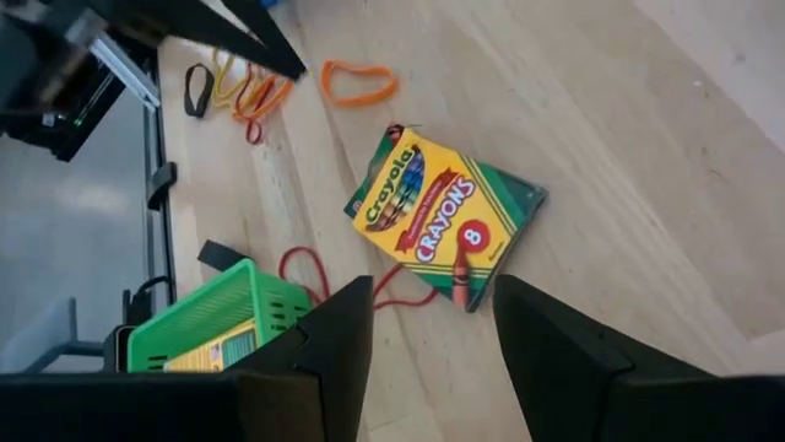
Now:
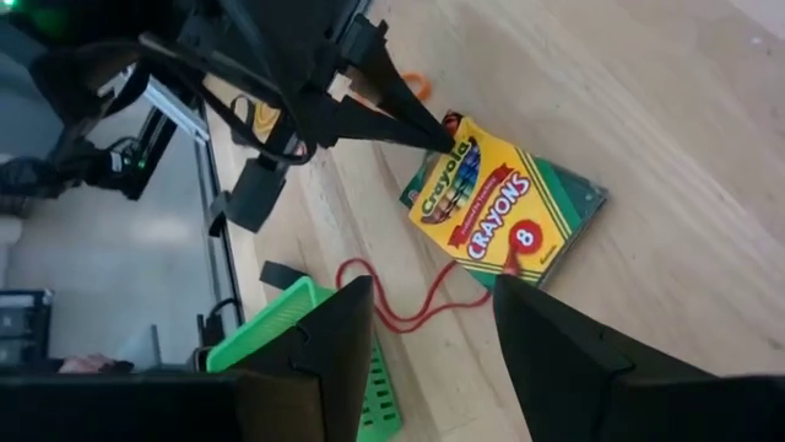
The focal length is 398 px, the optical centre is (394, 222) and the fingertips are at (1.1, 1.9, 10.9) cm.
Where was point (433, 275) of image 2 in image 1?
[380, 275]
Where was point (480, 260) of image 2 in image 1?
[429, 263]
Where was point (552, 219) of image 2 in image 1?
[498, 217]
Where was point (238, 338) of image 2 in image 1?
[167, 317]
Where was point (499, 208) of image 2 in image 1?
[446, 210]
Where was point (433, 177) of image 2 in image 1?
[377, 185]
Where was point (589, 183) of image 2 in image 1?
[530, 184]
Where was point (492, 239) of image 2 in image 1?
[440, 241]
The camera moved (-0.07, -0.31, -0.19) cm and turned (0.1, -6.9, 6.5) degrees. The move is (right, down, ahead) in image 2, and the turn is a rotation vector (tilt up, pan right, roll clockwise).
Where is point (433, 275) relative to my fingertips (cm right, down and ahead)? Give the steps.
Same point in image 1: (380, 275)
Lens distortion: small
Without the rotation = (380, 275) rotated by (-0.1, 6.9, -6.5) degrees = (434, 274)
Disparity in x = 434 - 433 = 1 px, too small to triangulate
Depth by eye ~ 24.9 cm
Right of the camera = (x - centre x) * depth / focal length = (433 - 394) * 24.9 / 398 = 2.4 cm
Down from the camera = (y - centre y) * depth / focal length = (275 - 222) * 24.9 / 398 = 3.3 cm
Offset = (right, down, depth) - fingertips = (2.4, 3.3, 24.9) - (1.1, 1.9, 10.9) = (1.3, 1.4, 14.0) cm
If I closed now, would that point be between the fingertips? no
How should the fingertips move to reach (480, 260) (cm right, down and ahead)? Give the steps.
Same point in image 1: (429, 263)
Lens distortion: small
Without the rotation = (429, 263) rotated by (-0.1, 6.9, -6.5) degrees = (483, 257)
Disparity in x = 483 - 480 = 3 px, too small to triangulate
Depth by eye ~ 21.4 cm
Right of the camera = (x - centre x) * depth / focal length = (480 - 394) * 21.4 / 398 = 4.6 cm
Down from the camera = (y - centre y) * depth / focal length = (260 - 222) * 21.4 / 398 = 2.0 cm
Offset = (right, down, depth) - fingertips = (4.6, 2.0, 21.4) - (1.1, 1.9, 10.9) = (3.5, 0.1, 10.5) cm
If I closed now, would that point be between the fingertips? no
